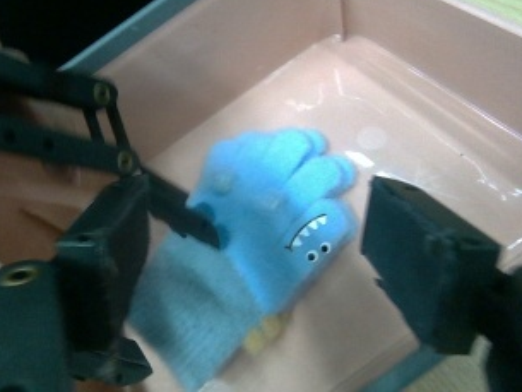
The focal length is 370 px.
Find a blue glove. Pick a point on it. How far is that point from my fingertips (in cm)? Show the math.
Where the fingertips would meet: at (249, 207), depth ~ 11.2 cm
Blue glove: at (272, 184), depth ~ 19.4 cm
Forward = object depth - fingertip depth = 19.4 - 11.2 = 8.2 cm
Right of the fingertips ~ 1.9 cm
Down from the fingertips ~ -0.8 cm
Distance = sqrt(forward**2 + right**2 + down**2) = sqrt(8.2**2 + 1.9**2 + (-0.8)**2) = 8.5 cm
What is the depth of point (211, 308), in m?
0.165
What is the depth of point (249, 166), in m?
0.203
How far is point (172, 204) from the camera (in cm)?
13.5
